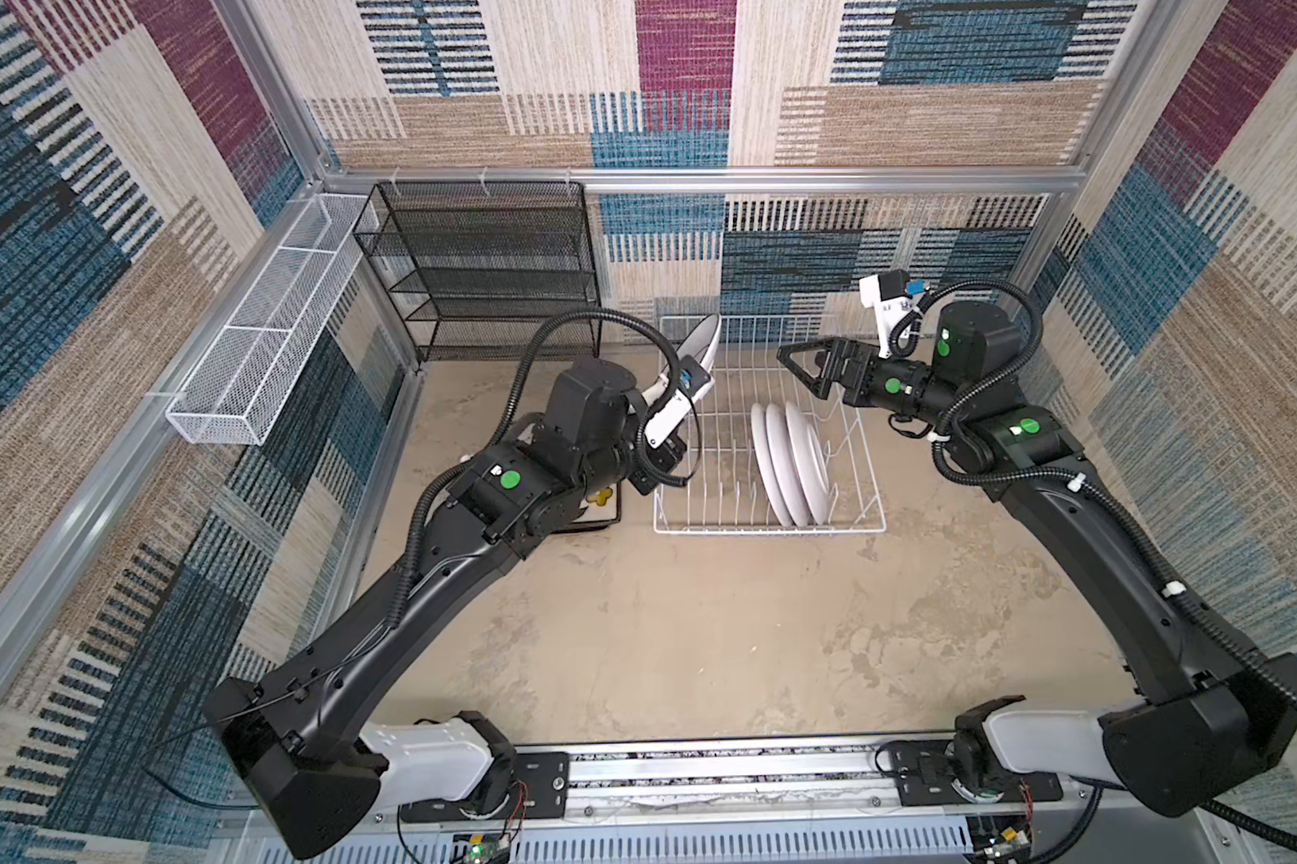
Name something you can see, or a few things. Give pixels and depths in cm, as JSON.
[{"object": "black mesh shelf rack", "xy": [477, 270], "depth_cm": 111.7}]
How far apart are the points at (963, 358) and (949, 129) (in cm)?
56.1
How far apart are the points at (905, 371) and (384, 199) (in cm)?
82.6
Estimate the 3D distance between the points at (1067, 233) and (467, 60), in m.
0.98
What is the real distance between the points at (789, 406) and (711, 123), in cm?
44.4
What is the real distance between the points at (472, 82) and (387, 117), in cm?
14.8
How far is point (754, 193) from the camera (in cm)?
101.7
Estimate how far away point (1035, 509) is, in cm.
49.8
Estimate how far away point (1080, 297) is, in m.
0.99
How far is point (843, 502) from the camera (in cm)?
100.7
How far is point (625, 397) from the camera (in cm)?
50.0
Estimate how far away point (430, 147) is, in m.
0.93
